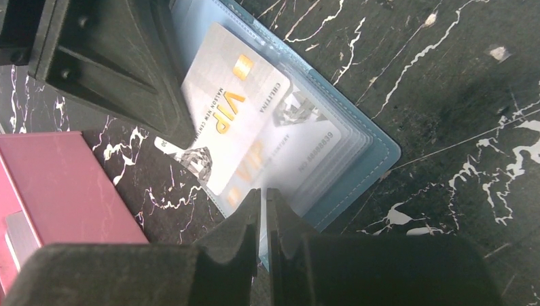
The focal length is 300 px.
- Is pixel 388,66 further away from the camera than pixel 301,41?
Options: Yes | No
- No
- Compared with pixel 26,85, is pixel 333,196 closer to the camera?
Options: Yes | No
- Yes
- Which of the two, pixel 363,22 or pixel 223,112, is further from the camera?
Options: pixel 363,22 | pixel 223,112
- pixel 223,112
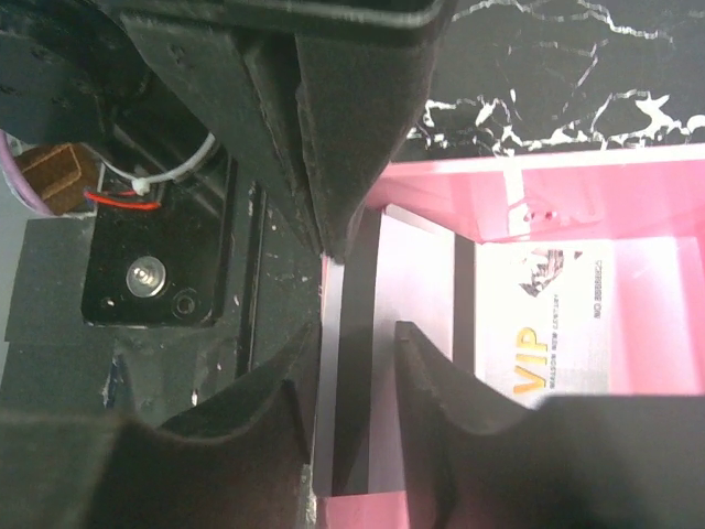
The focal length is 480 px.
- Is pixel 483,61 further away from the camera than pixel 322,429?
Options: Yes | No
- Yes
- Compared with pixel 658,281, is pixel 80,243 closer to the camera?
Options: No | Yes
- No
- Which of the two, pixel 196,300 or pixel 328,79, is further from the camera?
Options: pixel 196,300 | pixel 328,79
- pixel 196,300
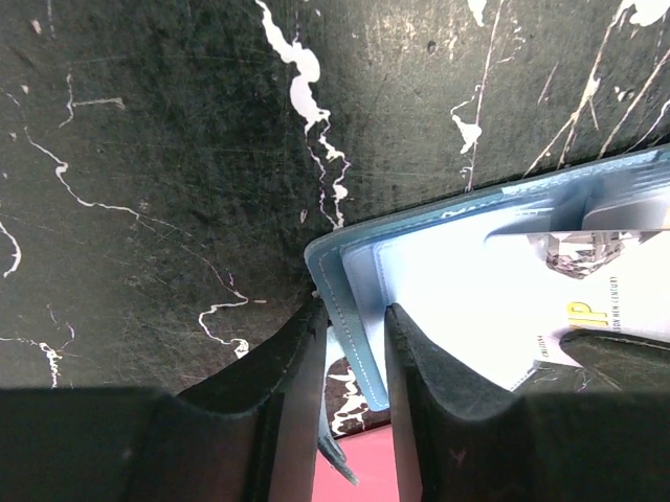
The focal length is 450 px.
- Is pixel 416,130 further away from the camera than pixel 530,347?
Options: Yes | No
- No
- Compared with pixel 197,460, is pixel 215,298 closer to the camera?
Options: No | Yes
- No
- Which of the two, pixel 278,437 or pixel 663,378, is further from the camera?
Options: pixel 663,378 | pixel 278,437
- pixel 663,378
